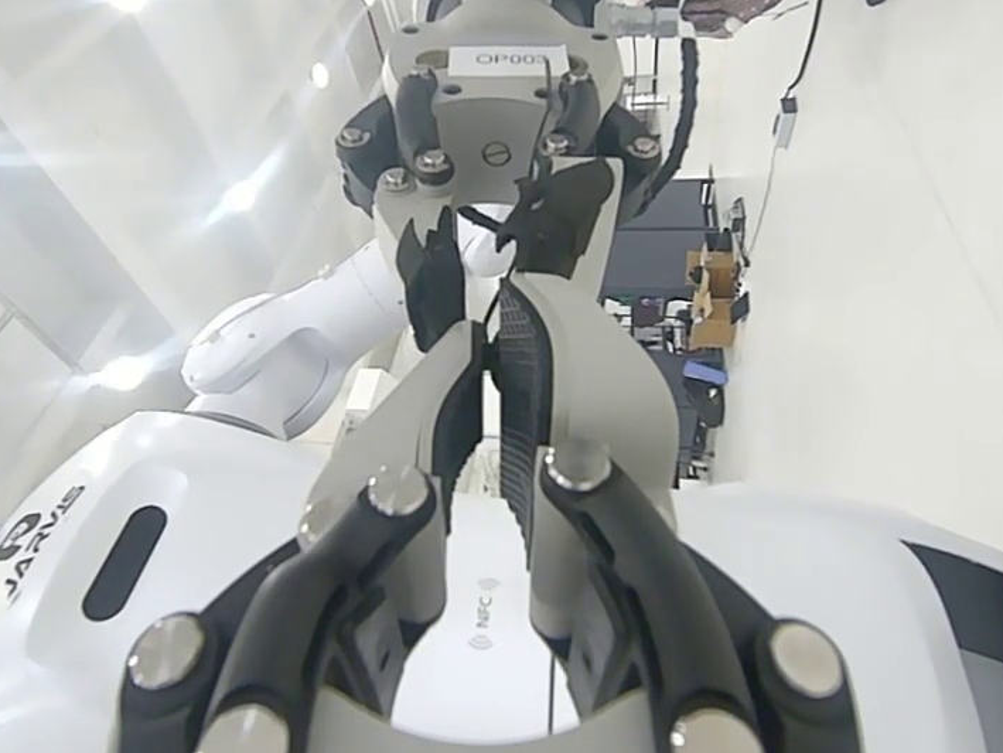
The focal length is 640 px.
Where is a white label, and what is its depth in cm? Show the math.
Position in the image: (470, 57)
Opposite edges: (450, 61), (567, 61)
Apparent size = 567 - 450 = 117 px
True size ~ 3.5 cm
Distance from the camera = focal length * true size / apparent size = 640 * 3.5 / 117 = 19.1 cm
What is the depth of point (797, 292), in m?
3.153
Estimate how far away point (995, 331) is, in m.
1.541
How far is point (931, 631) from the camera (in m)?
0.318
